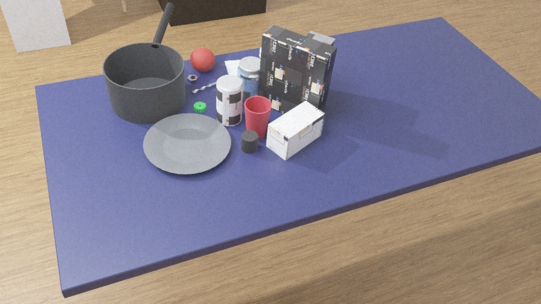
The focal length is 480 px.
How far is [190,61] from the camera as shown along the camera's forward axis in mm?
1367

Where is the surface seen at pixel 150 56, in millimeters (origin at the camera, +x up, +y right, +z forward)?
(259, -325, 1298)

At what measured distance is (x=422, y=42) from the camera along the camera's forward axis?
1.591 metres

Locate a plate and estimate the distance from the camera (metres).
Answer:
[186,143], 1.174 metres

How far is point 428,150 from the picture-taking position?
1229 mm

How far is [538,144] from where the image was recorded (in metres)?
1.277

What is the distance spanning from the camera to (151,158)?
1.118 m

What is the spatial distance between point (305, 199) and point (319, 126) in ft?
0.698

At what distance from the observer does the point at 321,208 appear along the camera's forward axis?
3.514 feet

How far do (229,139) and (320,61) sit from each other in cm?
28.8

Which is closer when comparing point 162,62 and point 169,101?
point 169,101

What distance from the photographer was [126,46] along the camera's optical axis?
1252 mm

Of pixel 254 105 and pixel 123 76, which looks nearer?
pixel 254 105

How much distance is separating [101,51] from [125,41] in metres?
0.163

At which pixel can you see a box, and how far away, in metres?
[294,69], 1.171 metres

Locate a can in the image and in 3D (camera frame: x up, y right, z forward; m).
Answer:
(229,100), at (0.126, -0.099, 1.168)

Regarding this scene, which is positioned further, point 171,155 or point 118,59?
point 118,59

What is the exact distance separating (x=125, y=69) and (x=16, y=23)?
5.264 feet

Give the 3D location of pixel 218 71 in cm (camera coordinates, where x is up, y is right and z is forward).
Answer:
(23.5, -15.2, 139.5)

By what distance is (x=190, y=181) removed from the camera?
109.6cm
